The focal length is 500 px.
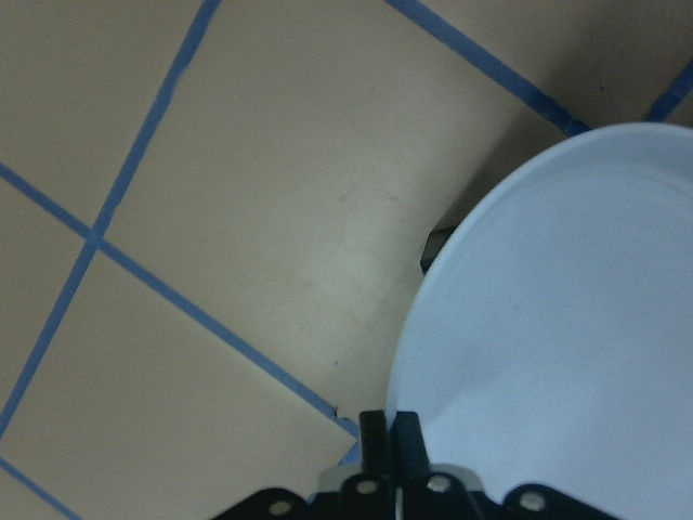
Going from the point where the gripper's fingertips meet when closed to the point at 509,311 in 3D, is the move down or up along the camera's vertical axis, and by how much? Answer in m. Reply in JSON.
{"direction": "up", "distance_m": 0.039}

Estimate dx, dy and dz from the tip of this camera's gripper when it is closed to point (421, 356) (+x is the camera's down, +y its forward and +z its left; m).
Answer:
(-0.024, 0.017, -0.013)

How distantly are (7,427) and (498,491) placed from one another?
42.8 centimetres

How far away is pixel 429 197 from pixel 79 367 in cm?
31.1

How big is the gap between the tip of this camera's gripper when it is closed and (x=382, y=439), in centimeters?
2.4

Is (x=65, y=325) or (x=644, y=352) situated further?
(x=65, y=325)

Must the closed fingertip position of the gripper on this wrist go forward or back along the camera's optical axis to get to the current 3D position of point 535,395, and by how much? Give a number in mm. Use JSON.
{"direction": "forward", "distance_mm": 37}

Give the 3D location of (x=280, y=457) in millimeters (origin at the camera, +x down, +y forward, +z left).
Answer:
(155, 391, 55)

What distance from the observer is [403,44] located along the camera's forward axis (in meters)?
0.30

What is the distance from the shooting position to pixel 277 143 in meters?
0.34

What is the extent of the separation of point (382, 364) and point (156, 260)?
184mm

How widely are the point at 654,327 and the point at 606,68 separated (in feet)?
0.51

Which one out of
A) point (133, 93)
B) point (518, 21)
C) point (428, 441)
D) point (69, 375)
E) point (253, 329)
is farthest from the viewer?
point (69, 375)

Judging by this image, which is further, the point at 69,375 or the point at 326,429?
the point at 69,375

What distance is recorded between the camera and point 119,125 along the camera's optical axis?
0.34 meters

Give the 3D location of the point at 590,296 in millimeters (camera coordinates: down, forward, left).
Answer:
(14, 192, -92)

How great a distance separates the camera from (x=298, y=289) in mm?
357

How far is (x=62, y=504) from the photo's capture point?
1.477 ft

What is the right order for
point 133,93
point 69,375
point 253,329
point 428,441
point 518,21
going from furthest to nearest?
point 69,375
point 253,329
point 133,93
point 518,21
point 428,441

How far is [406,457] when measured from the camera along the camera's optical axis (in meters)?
0.13

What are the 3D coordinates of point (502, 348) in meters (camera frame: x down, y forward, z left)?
(0.034, 0.191, -0.058)

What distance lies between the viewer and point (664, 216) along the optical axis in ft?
0.61

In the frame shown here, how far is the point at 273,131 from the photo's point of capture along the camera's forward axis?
0.33 m

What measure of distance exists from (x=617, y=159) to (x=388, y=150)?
0.16 m

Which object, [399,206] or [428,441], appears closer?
[428,441]

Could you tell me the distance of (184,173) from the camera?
1.170ft

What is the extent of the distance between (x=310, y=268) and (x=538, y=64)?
0.624 feet
